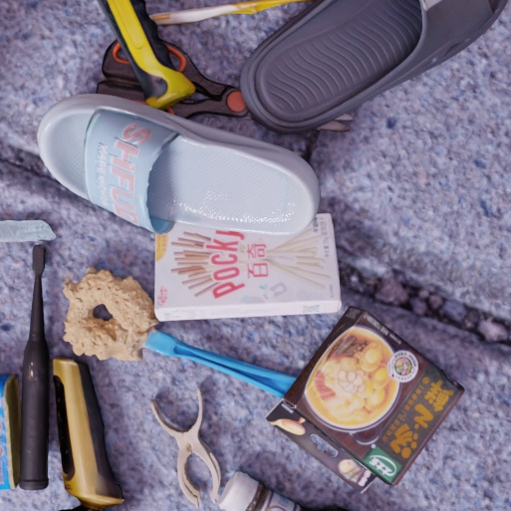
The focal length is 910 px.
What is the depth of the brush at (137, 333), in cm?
81.0
